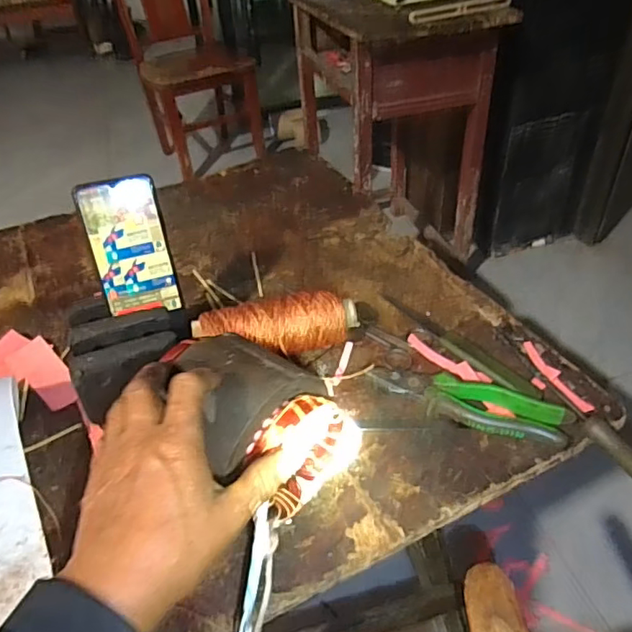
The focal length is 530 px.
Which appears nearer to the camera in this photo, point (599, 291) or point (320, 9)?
point (320, 9)

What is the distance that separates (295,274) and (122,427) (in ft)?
1.311

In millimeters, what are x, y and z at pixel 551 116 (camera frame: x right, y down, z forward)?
(661, -562, 1503)

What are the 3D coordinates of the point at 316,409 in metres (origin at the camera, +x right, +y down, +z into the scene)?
(0.000, 0.070, 0.403)

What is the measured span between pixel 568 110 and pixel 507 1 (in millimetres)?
455

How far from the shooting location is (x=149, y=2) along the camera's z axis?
2.254m

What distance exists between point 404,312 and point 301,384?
25.9cm

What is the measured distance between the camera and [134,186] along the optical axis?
54.0 centimetres

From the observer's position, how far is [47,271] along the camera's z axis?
756mm

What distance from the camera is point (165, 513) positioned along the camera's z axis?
301mm

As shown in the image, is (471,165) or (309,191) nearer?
(309,191)

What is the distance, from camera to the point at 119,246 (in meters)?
0.548

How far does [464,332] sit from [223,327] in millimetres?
271

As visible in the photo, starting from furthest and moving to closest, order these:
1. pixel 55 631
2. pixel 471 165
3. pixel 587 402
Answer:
1. pixel 471 165
2. pixel 587 402
3. pixel 55 631

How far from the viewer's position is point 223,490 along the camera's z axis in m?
0.330

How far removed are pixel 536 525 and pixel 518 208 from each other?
39.19 inches

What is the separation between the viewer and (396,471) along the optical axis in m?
0.482

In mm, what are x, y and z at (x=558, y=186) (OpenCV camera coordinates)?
(755, -402, 1662)

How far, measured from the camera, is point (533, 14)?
1.323 meters

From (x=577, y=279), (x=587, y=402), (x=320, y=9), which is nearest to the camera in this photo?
(x=587, y=402)

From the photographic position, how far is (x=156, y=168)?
2514mm

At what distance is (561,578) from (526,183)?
1.108 m

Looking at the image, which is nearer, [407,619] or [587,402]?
[587,402]
